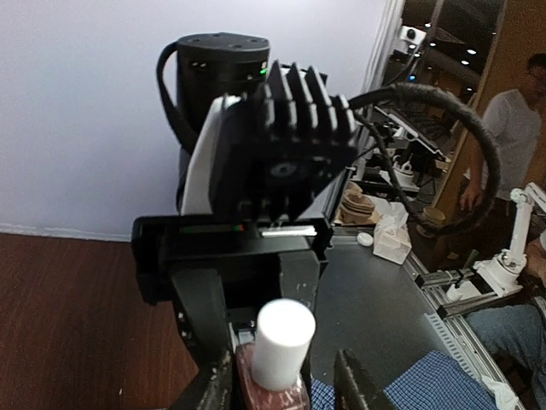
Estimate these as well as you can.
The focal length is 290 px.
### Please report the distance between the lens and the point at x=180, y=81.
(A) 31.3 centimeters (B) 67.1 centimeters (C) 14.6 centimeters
C

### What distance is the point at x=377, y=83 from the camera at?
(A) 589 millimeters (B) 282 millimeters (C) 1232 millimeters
A

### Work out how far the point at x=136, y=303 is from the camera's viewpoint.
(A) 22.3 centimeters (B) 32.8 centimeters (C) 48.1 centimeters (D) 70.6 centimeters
C

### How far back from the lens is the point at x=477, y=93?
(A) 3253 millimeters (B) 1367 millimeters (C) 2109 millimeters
C

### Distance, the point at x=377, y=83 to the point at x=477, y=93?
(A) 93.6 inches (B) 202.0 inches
A

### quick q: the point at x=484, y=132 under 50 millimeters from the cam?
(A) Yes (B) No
B

